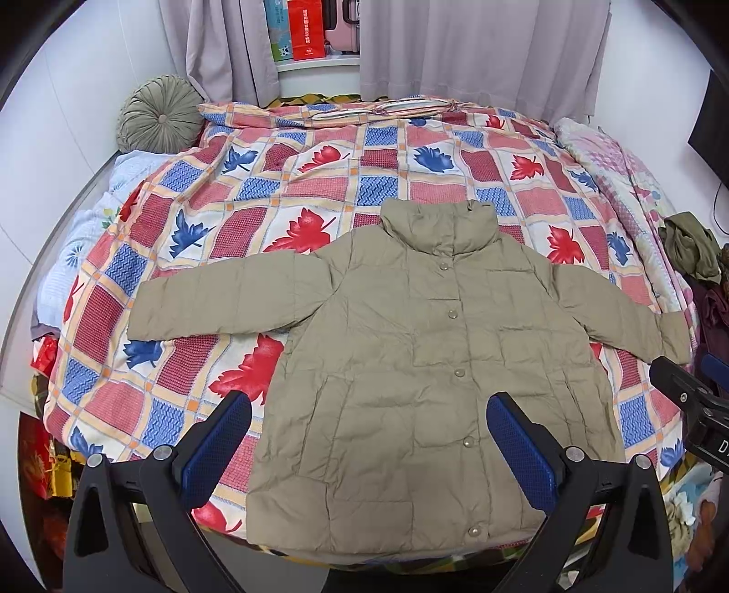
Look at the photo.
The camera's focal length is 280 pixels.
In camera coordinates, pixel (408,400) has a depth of 36.6 centimetres.
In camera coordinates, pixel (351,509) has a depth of 28.3 centimetres.
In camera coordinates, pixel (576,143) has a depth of 73.3 centimetres.
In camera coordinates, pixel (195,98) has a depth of 66.9 centimetres.
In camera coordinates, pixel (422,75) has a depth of 75.5 centimetres.
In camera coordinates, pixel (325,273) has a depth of 47.9 centimetres.
